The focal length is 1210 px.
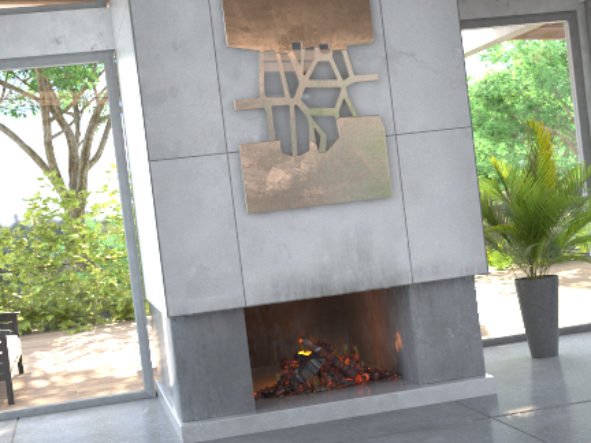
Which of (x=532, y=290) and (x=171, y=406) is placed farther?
(x=532, y=290)

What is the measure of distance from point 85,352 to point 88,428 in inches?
44.1

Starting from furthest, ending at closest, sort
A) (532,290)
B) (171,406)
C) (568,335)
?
(568,335) > (532,290) > (171,406)

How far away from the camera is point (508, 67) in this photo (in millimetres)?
9969

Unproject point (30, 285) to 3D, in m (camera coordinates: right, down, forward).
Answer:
(-1.99, 0.48, 9.27)

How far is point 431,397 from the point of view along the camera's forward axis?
761 cm

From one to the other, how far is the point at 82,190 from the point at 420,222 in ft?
9.77

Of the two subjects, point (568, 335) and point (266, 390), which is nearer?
point (266, 390)

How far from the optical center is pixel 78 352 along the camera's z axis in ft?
30.6

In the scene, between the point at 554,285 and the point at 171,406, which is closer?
the point at 171,406

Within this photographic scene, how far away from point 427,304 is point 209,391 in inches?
58.5

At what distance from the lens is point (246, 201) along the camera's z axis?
7.36m

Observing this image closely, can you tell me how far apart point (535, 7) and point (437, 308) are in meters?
3.38

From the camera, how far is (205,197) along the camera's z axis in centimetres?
735

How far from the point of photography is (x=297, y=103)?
742 cm

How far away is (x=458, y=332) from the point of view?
7779 millimetres

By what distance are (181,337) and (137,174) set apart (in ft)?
4.91

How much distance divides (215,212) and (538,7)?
13.1 feet

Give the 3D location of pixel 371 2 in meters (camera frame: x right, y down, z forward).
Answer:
(0.47, -1.37, 7.55)

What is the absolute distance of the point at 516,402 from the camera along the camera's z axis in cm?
730

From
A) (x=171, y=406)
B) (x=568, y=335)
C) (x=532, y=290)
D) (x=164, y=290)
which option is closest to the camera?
(x=164, y=290)

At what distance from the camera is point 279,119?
7.41m

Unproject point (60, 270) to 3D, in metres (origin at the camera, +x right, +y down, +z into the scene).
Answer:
(-1.77, 0.37, 9.31)
